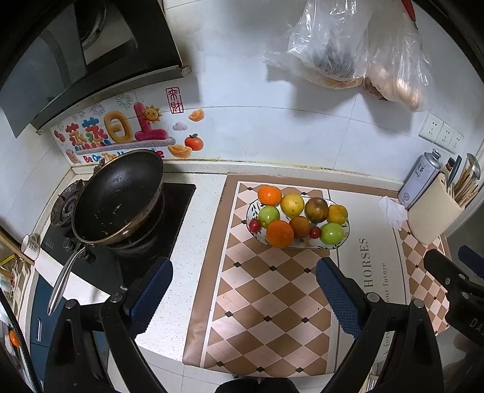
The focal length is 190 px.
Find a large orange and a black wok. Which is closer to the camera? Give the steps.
Large orange: at (279, 233), depth ≈ 38.0 cm
Black wok: at (118, 201), depth ≈ 46.4 cm
Compare the depths: 38.0 < 46.4
Closer: large orange
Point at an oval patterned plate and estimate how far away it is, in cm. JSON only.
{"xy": [341, 243], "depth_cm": 39.9}
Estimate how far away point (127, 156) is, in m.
0.47
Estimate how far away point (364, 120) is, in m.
0.37
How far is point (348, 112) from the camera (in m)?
0.37
